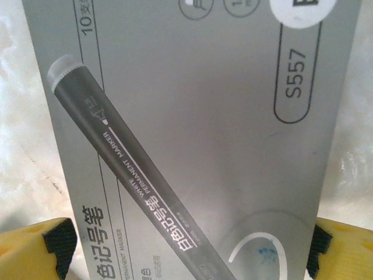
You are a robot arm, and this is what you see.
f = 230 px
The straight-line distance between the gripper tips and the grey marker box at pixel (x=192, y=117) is 5 cm.
